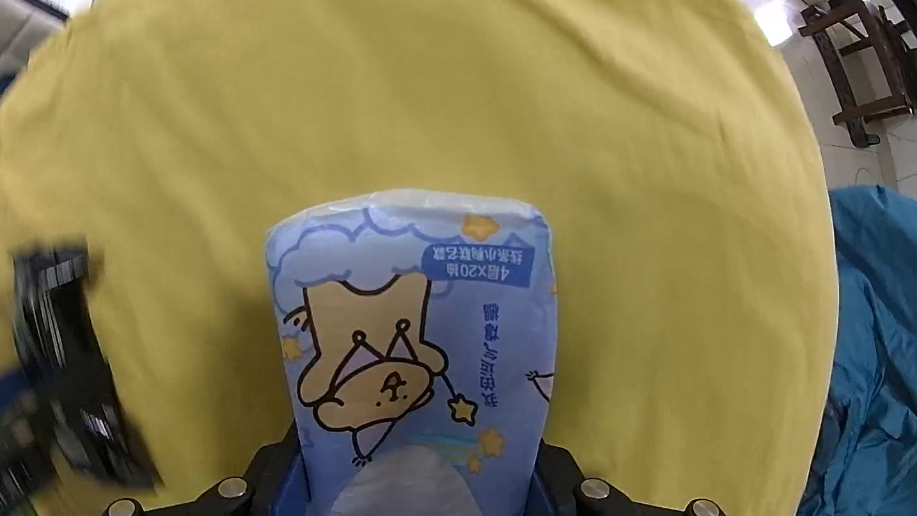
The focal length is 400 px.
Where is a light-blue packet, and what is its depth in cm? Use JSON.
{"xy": [416, 305], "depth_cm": 7.7}
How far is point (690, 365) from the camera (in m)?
0.099
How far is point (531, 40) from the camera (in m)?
0.091
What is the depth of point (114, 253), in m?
0.116
